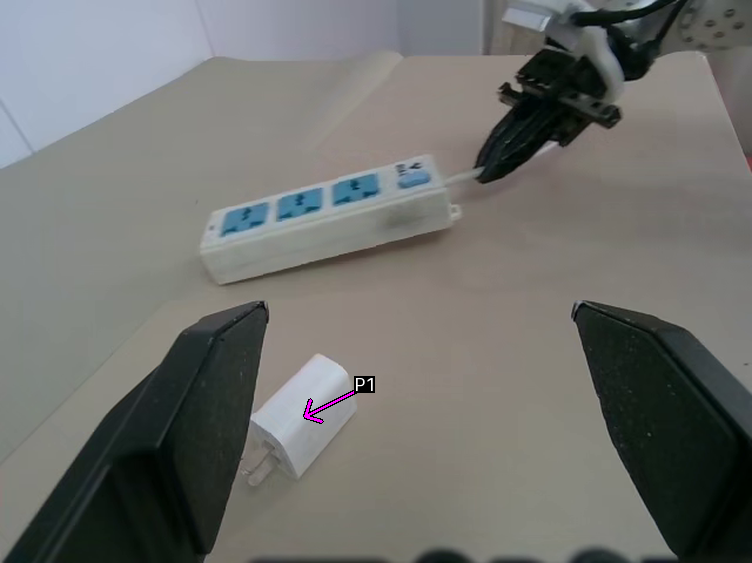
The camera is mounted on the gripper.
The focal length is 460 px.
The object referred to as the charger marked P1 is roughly 68 mm long.
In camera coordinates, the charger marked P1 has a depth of 206 mm.
